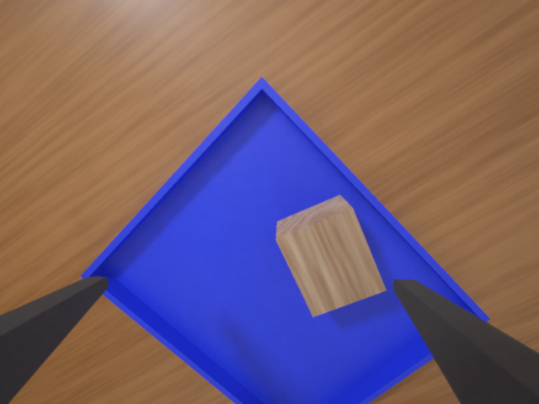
vertical distance from gripper axis to the spot at x=331, y=341 (tool frame)?
Down: 2.7 inches.
vertical distance from gripper axis to the spot at x=188, y=186 (tool frame)?
Up: 1.0 inches.
With respect to the gripper, is the spot at x=18, y=266 located on the left or on the right?
Left.
gripper to the block @ x=328, y=256: go left or go right?
Right.
Could you estimate how far the tray @ x=242, y=280 is from the fingertips of the gripper?
2.5 inches.
